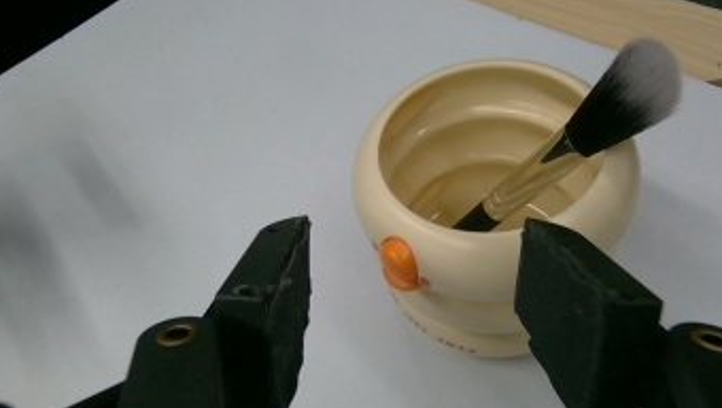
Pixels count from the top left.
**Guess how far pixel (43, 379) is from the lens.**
272 millimeters

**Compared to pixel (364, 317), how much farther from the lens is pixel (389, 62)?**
112 millimeters

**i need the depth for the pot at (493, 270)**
144 millimeters

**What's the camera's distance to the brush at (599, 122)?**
140 millimeters

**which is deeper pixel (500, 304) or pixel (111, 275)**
pixel (111, 275)

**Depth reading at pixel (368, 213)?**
166 millimeters

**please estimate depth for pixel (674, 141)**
257 millimeters

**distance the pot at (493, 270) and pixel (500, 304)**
23 millimeters

